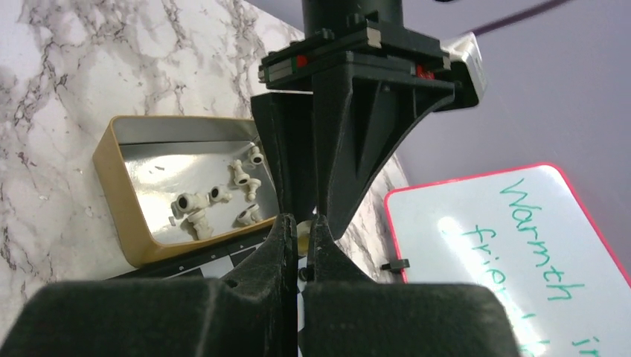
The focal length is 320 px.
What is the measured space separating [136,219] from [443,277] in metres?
0.415

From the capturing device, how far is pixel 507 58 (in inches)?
23.66

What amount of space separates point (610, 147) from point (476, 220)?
23.4 cm

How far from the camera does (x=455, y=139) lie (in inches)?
25.98

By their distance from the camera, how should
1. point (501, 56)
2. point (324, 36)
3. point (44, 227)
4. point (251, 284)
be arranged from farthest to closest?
point (501, 56)
point (44, 227)
point (324, 36)
point (251, 284)

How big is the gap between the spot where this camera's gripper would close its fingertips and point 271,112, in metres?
0.061

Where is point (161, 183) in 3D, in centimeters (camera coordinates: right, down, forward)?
(-14.7, 0.3, 30.4)

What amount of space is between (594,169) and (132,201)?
25.14 inches

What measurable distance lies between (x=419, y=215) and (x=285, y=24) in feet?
1.477

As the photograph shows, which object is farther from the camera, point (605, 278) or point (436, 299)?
point (605, 278)

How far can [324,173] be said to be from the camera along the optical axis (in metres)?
0.148

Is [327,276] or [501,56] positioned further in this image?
[501,56]

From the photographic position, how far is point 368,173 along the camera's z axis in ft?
0.550

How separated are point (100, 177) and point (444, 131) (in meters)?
0.614

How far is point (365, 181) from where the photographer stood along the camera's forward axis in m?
0.167

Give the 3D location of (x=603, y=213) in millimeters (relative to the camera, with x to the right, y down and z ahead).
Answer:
(446, 51, 497)

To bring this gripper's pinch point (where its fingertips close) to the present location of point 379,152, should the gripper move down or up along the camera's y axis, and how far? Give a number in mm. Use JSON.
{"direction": "up", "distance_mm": 34}

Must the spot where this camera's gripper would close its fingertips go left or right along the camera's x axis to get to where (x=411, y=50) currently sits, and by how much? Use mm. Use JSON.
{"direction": "right", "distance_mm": 51}

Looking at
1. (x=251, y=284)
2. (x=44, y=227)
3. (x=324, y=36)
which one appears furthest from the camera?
(x=44, y=227)

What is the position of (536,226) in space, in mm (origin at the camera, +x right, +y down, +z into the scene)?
(335, 70, 489)

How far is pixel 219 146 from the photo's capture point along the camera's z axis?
375mm

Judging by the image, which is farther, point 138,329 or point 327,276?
point 327,276

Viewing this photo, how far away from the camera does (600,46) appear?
50.9cm

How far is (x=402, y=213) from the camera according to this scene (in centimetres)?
53.5

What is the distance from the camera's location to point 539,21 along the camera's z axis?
0.569 meters

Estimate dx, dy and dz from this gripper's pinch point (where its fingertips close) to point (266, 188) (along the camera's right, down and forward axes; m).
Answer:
(-0.057, -0.009, 0.249)

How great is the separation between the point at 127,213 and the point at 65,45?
7.44 inches
